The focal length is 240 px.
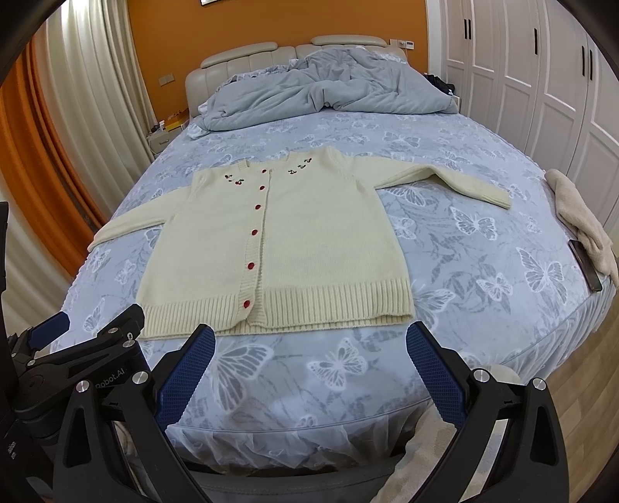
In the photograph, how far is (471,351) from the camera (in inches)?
10.42

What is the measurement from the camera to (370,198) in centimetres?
48.9

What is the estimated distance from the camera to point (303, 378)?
0.28 metres

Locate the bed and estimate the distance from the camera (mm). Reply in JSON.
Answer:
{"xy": [464, 240], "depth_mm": 401}

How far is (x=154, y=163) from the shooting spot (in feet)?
3.02

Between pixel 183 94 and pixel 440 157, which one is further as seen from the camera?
pixel 183 94

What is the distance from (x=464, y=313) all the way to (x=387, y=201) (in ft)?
0.96

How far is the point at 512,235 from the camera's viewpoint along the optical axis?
39.4cm

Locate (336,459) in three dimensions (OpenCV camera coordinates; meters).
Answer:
(0.038, 0.289, 0.259)

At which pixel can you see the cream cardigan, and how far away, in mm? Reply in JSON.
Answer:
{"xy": [286, 248], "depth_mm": 423}

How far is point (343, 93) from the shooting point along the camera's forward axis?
0.97m

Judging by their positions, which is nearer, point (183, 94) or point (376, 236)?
point (376, 236)

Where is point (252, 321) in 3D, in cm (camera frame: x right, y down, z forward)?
(-8.4, 8.9, 33.5)

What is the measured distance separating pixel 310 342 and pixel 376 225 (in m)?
0.24

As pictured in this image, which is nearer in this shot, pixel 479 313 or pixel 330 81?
pixel 479 313

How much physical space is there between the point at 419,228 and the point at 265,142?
66.4 centimetres

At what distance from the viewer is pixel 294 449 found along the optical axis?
0.25 metres

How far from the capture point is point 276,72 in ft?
4.18

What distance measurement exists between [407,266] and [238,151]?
72.8 centimetres
